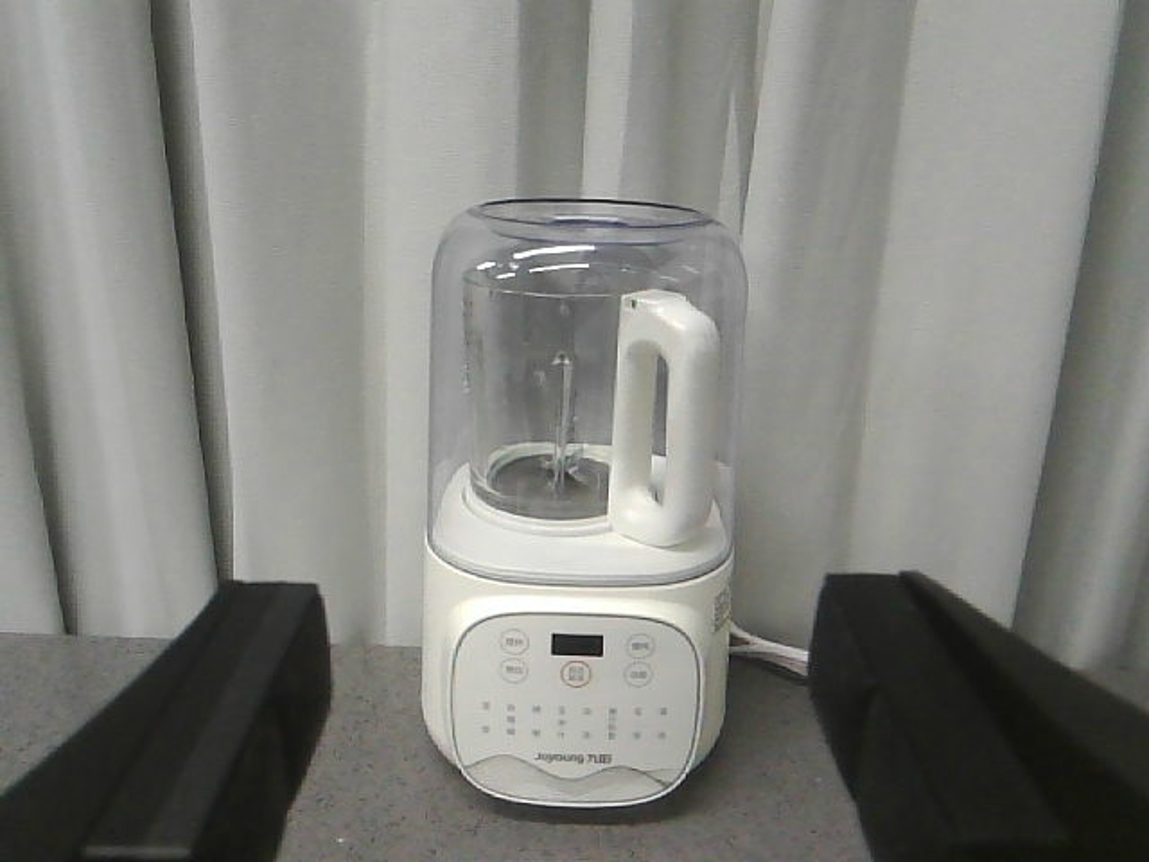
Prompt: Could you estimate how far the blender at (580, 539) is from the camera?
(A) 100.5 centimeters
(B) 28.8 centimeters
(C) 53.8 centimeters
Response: (C)

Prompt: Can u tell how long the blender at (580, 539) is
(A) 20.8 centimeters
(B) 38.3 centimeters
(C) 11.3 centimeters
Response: (B)

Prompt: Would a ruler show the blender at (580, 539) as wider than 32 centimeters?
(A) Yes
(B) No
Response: (B)

